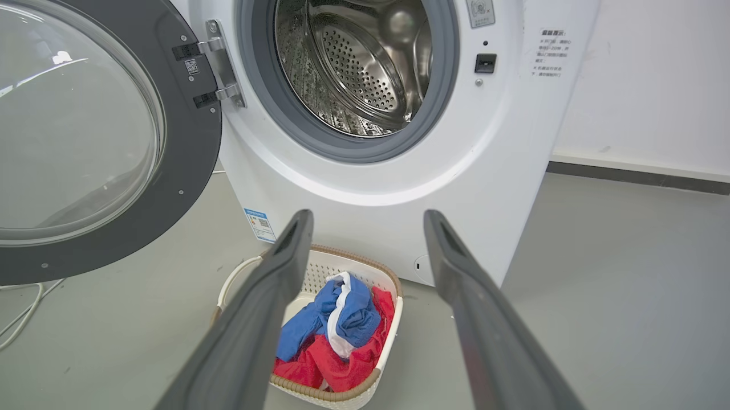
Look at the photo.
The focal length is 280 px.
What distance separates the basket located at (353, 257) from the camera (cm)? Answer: 54.6 cm
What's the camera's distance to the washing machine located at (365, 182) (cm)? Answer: 51.7 cm
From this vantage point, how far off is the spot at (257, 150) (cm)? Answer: 55.6 cm
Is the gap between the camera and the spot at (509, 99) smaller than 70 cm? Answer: yep
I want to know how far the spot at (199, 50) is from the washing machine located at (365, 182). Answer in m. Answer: 0.336 m
